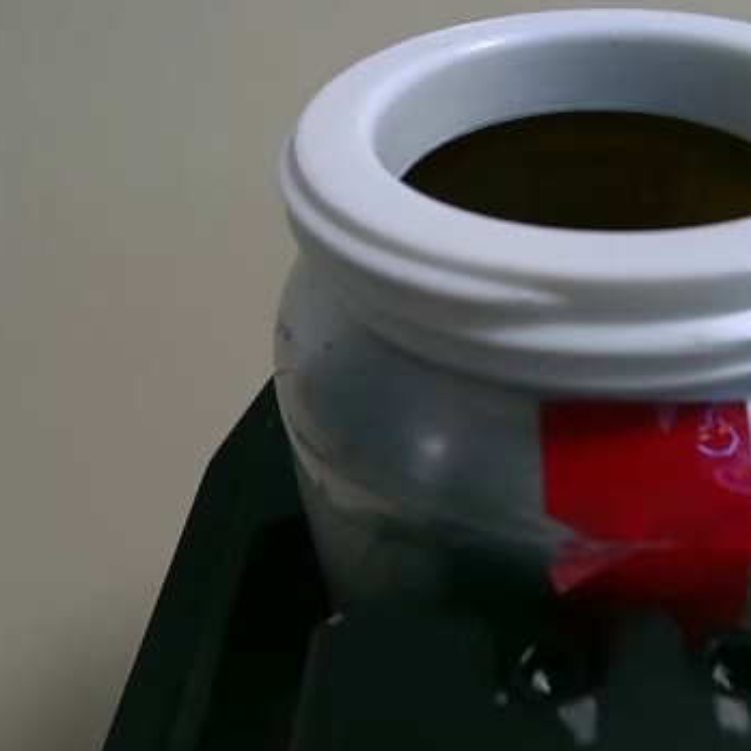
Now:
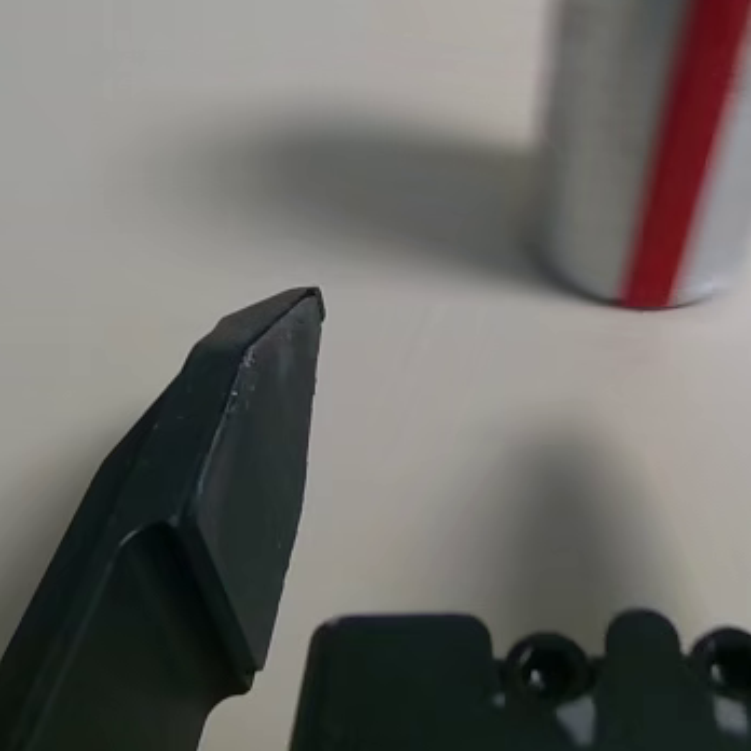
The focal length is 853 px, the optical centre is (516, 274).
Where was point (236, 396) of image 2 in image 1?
on the gripper
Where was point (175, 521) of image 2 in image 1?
on the gripper
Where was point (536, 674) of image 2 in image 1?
on the gripper
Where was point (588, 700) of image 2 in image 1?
on the gripper
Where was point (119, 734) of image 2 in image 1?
on the gripper
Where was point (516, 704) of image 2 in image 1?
on the gripper
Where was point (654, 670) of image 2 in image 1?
on the gripper
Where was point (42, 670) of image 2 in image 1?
on the gripper
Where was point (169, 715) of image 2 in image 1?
on the gripper
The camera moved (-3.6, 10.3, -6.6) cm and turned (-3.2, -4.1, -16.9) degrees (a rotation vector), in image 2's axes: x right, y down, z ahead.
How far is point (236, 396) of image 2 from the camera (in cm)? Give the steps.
Match in image 1: it moves with the camera, so can't triangulate
Depth by eye ≈ 9.3 cm
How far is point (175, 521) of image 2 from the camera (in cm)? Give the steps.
Match in image 1: it moves with the camera, so can't triangulate
Depth by eye ≈ 7.7 cm
